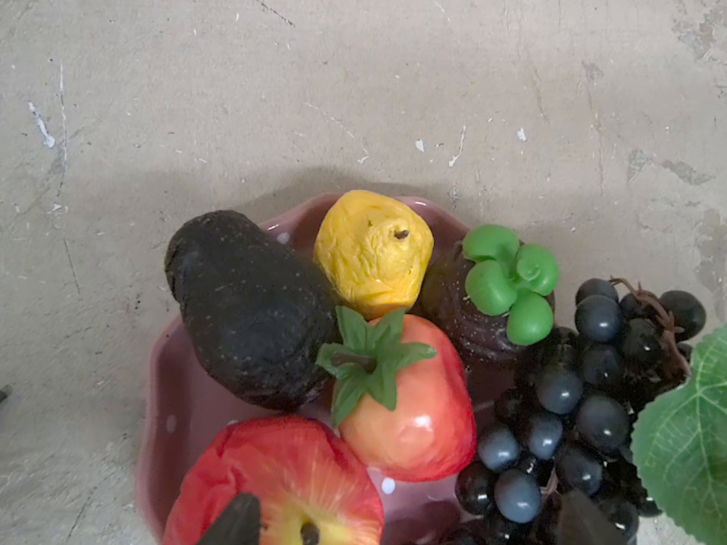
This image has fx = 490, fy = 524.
Operator: If the gripper moved a little to the right in this view, would it get closer to the dark avocado?
(A) no
(B) yes
Robot: (A)
Operator: Which half of the picture would contain the part of the pink fruit bowl at (170,421), left or right, after a flip that keeps the left and right edges where they are?
(A) left
(B) right
Robot: (A)
